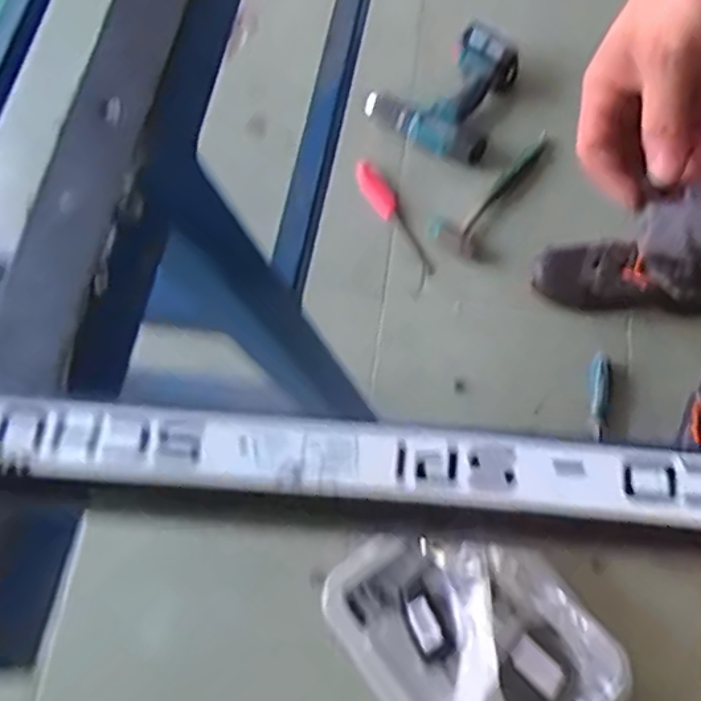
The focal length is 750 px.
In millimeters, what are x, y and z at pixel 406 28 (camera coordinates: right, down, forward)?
(111, -622, 1422)

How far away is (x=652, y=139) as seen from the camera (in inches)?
14.24

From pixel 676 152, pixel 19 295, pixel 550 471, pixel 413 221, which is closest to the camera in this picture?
pixel 550 471

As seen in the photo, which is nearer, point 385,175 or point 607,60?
point 607,60

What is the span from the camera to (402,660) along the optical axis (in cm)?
103.8

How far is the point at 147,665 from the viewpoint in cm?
126.9

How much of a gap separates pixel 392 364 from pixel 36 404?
0.92m

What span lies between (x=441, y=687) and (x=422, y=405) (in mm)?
397

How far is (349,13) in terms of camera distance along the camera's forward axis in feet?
2.54

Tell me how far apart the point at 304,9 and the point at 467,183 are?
55.2 centimetres

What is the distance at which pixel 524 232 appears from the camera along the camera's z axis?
125.9cm

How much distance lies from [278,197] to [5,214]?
708mm

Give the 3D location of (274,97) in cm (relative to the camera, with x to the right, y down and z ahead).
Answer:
(-14.1, -48.5, 143.9)

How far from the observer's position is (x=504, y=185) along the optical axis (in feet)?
4.21

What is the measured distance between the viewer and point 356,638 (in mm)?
1044

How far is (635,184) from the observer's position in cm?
37.4

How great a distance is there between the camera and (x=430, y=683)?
102.5cm

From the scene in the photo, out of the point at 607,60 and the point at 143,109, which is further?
the point at 143,109

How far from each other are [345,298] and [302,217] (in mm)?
563

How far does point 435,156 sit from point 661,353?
51.7cm

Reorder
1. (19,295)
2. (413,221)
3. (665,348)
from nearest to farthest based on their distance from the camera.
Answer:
(19,295) < (665,348) < (413,221)

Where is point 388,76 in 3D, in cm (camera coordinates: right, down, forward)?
(7.2, -50.6, 136.1)

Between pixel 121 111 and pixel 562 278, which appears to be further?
pixel 562 278
